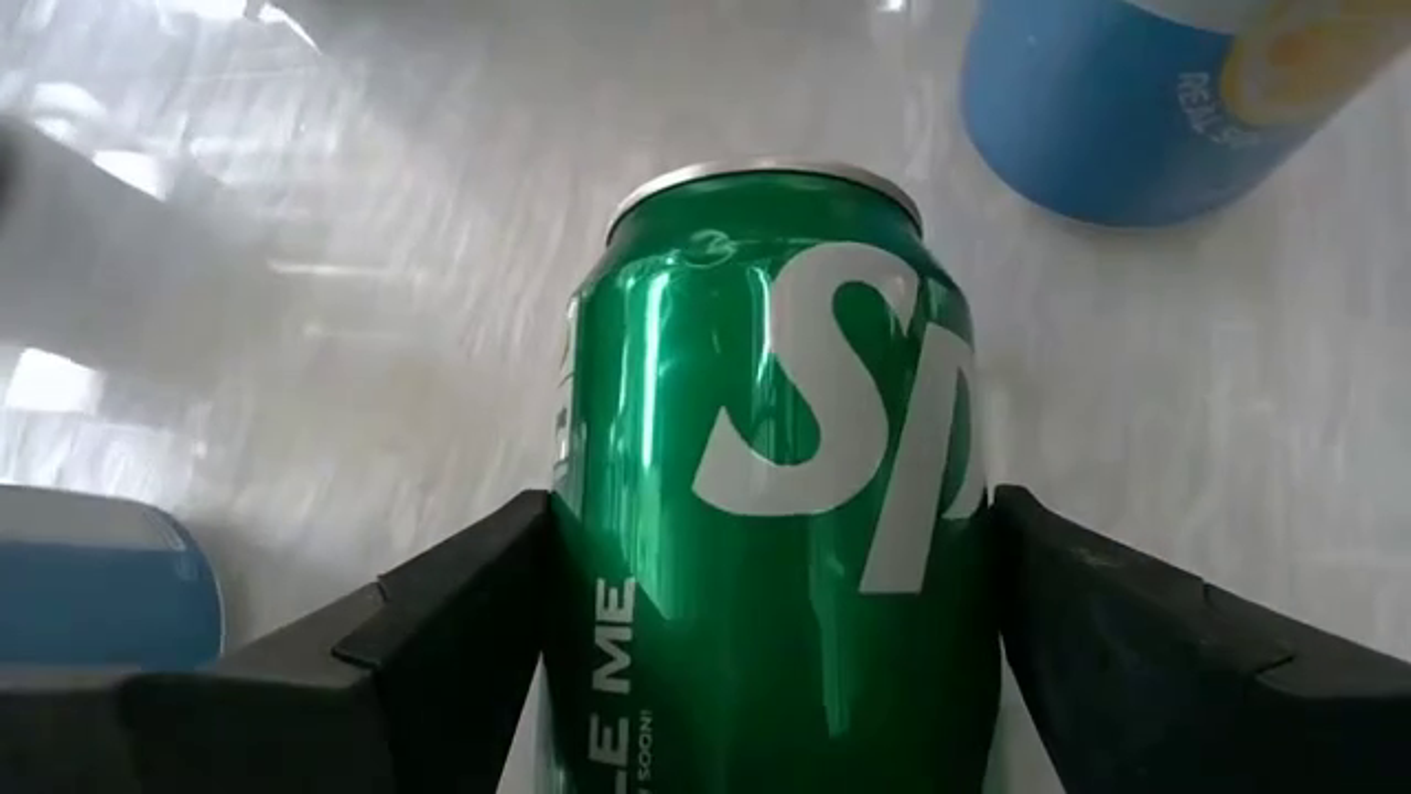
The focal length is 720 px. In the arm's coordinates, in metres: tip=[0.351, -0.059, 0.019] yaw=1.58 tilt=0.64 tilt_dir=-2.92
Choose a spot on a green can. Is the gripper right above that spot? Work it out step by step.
Green can: pixel (772, 508)
Spot straight below the gripper: (776, 528)
Gap right in the image ≈ 0.002 m
Gap up in the image ≈ 0.000 m
Image right, in the arm's axes = (cos(yaw), sin(yaw)) = (cos(1.58), sin(1.58)) = (-0.009, 1.000)
Image up, in the arm's axes = (-sin(yaw), cos(yaw)) = (-1.000, -0.009)
Move = gap right × image right + gap up × image up = 0.002 × (-0.009, 1.000) + 0.000 × (-1.000, -0.009) = (0.000, 0.002) m
New position = tip + move = (0.351, -0.059) + (0.000, 0.002) = (0.351, -0.057) m
Length of the move = √(0.000² + 0.002²) = 0.002 m
Lined up (within 0.02 m)? 0.002 < 0.02, so yes
